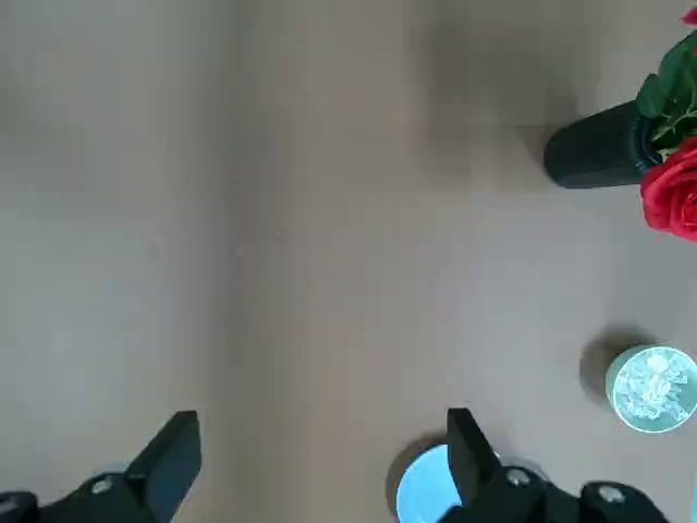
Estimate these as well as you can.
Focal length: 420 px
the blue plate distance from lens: 0.679 m
